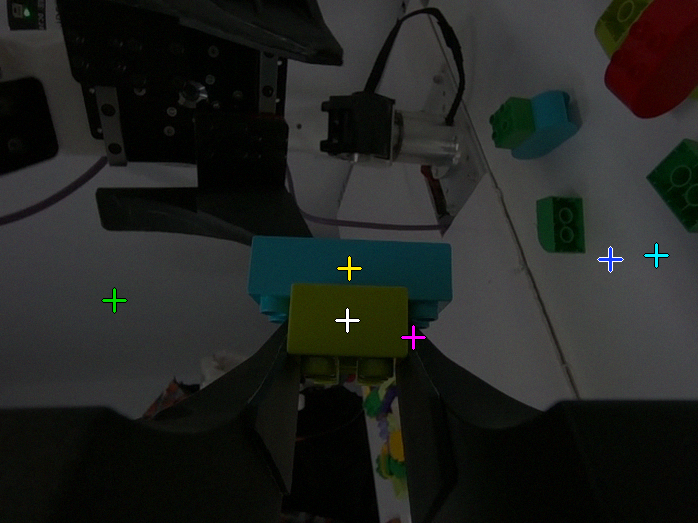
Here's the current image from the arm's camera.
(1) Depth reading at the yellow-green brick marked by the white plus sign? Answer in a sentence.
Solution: It's about 4.5 in away.
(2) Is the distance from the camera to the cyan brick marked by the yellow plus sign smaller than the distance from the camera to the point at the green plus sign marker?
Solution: Yes.
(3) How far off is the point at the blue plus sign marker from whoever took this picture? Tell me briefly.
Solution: Close to 12.9 in.
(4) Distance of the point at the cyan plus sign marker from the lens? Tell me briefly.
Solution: About 11.4 in from the camera.
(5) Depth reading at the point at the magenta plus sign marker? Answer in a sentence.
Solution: It's about 4.9 in away.
